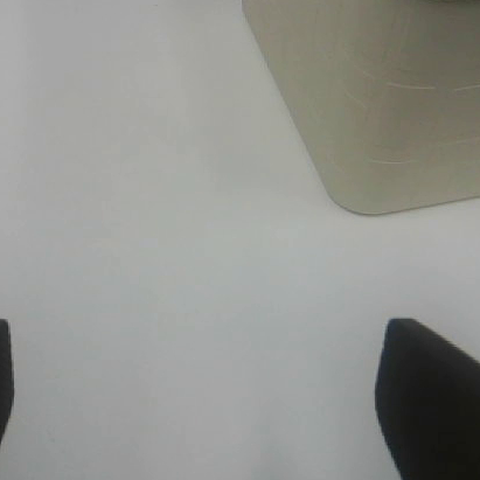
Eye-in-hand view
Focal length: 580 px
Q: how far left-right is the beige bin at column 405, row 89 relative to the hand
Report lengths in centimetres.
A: Maybe 12.7 centimetres to the right.
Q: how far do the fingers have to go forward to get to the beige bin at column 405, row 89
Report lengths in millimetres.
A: About 239 millimetres.
